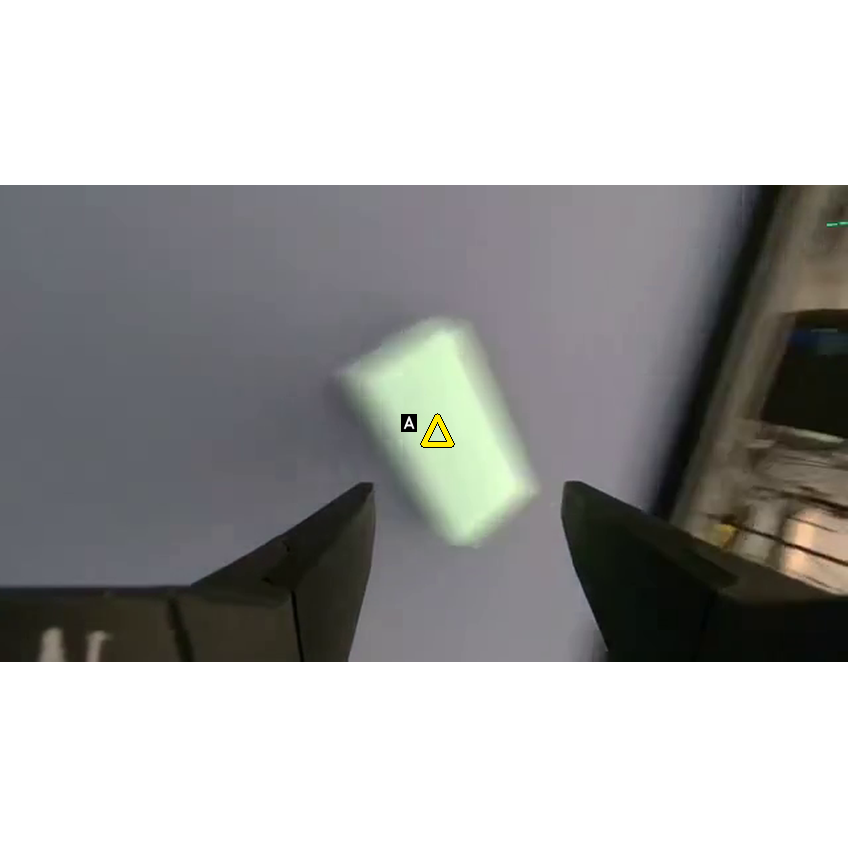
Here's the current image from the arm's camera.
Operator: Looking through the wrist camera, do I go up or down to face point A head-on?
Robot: up
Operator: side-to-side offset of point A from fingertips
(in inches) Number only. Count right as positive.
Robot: -0.3
